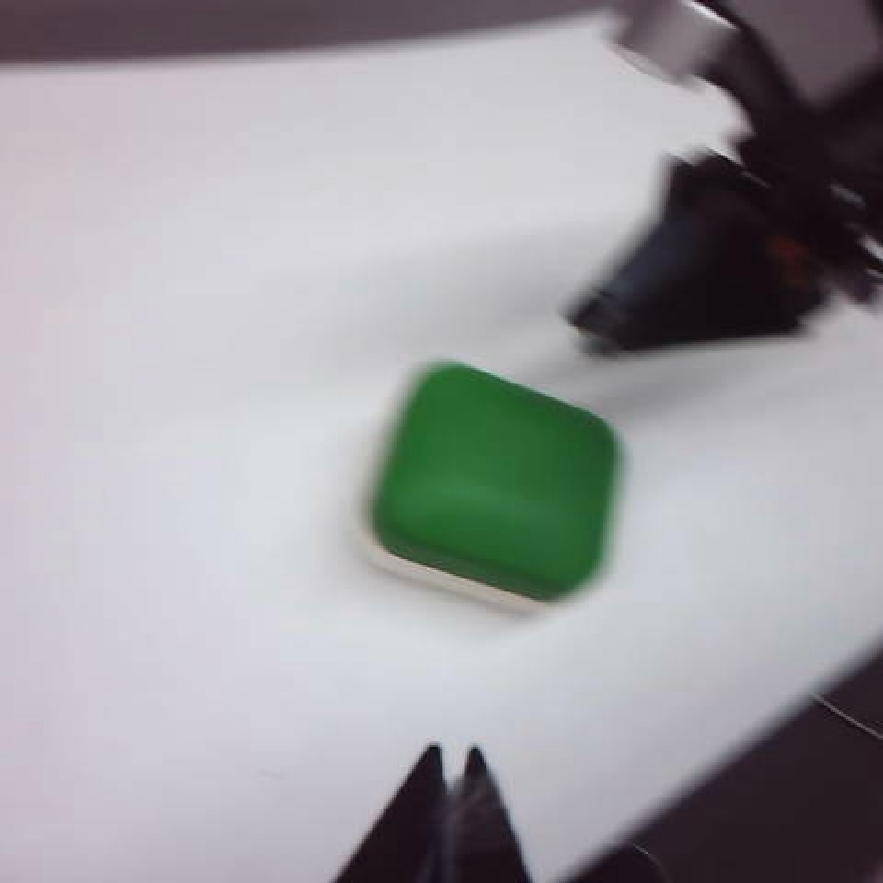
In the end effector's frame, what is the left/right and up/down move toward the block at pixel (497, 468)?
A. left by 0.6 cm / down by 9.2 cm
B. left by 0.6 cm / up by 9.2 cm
A. left by 0.6 cm / down by 9.2 cm
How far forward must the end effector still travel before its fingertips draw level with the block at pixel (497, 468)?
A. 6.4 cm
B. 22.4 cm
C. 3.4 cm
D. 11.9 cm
B. 22.4 cm
